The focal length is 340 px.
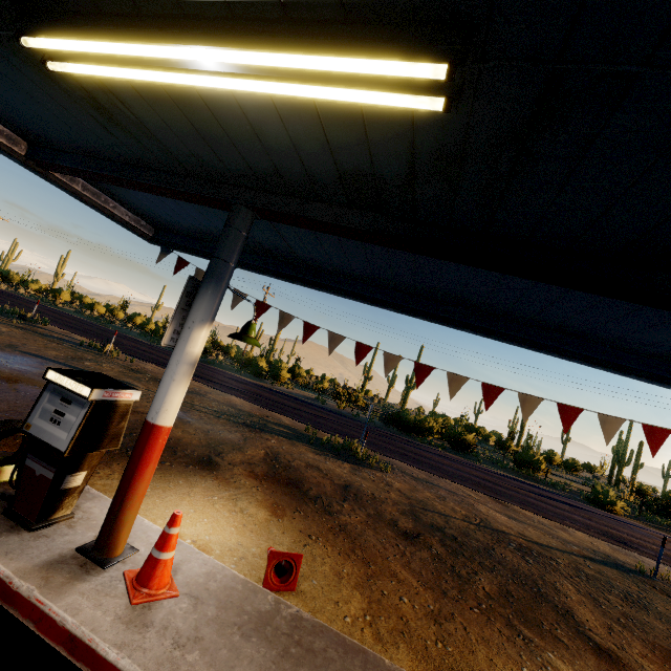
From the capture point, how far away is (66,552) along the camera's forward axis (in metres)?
3.25

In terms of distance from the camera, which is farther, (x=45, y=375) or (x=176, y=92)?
(x=45, y=375)

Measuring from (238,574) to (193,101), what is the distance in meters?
4.67

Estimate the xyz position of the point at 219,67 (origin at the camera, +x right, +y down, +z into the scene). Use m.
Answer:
(-0.71, -1.63, 2.04)

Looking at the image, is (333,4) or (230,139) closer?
(333,4)

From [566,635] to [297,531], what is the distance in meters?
4.33

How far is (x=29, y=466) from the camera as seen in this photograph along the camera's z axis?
137 inches

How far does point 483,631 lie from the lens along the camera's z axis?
4.54m

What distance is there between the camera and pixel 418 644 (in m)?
3.92

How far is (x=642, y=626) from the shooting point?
239 inches

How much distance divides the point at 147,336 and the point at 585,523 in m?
33.3

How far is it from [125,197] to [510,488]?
17.3 m

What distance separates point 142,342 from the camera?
26125 millimetres

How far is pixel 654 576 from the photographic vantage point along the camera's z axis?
886cm

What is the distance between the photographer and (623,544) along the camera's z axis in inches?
439

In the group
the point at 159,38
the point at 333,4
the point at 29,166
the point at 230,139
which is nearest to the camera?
the point at 333,4

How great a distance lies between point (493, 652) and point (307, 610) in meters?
2.46

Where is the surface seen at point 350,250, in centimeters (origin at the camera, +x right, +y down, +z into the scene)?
(20, -115, 450)

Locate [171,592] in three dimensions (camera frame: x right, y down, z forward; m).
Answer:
(-1.55, 2.43, 3.16)

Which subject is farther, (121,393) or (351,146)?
(121,393)

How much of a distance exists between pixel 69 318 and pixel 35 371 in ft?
68.6

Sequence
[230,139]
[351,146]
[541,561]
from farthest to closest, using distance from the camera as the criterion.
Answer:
[541,561]
[230,139]
[351,146]

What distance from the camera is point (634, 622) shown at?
242 inches
